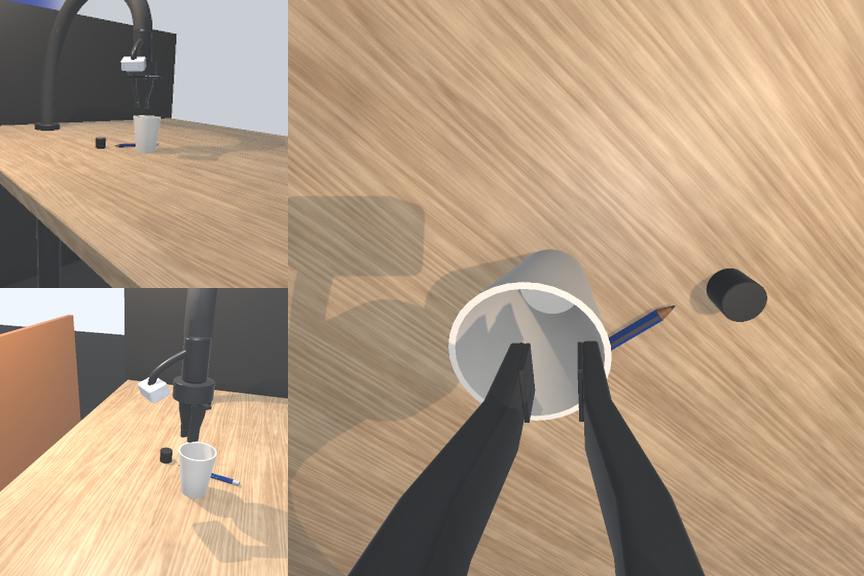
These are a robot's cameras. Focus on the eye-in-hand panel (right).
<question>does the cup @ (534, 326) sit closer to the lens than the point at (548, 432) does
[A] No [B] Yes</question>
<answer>[B]</answer>
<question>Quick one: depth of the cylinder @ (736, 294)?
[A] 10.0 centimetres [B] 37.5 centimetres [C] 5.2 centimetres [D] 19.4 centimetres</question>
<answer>[D]</answer>
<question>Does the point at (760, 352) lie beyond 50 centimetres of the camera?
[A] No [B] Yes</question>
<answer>[A]</answer>
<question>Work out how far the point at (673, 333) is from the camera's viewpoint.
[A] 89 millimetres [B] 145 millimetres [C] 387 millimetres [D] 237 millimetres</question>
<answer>[D]</answer>
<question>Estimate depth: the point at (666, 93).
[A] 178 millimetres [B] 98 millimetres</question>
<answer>[A]</answer>
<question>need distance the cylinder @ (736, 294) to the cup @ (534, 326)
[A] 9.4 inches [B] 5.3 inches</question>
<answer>[B]</answer>
